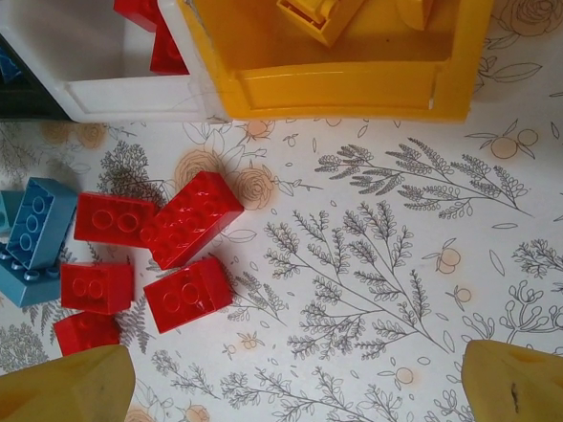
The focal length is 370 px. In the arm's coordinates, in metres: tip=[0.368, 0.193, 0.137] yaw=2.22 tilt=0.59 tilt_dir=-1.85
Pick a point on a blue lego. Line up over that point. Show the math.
Blue lego: pixel (47, 208)
Where the gripper would land: (378, 285)
Offset right in the picture: about -0.238 m
Offset up in the picture: about 0.050 m
Picture right, in the arm's axes = (cos(yaw), sin(yaw)) = (cos(2.22), sin(2.22)) = (-0.605, 0.797)
Picture up, in the arm's axes = (-sin(yaw), cos(yaw)) = (-0.797, -0.605)
Move = offset right * picture right + offset up * picture up = -0.238 * (-0.605, 0.797) + 0.050 * (-0.797, -0.605) = (0.104, -0.220) m
Target = tip + move = (0.368, 0.193) + (0.104, -0.220) = (0.472, -0.027) m
Length of the move = sqrt(0.104^2 + (-0.220)^2) = 0.243 m
Lined up to begin with (within 0.02 m)? 0.243 >= 0.02, so no
